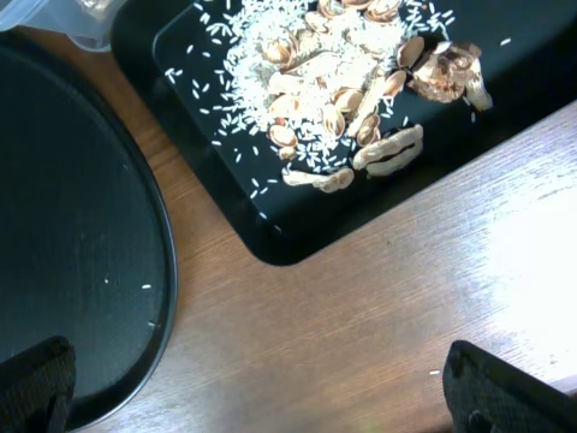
The scene depth at the spot at x=259, y=52 is 10.0 in.
Measured from the camera, the farther of the spot at x=555, y=271 and the spot at x=368, y=71 is the spot at x=555, y=271.
The estimated depth of the spot at x=397, y=57 from the camera is 9.9 in.
The estimated distance from the spot at x=293, y=67 to the spot at x=259, y=52 is 1.0 in.
The distance from the camera to the spot at x=143, y=96 is 10.0 in.
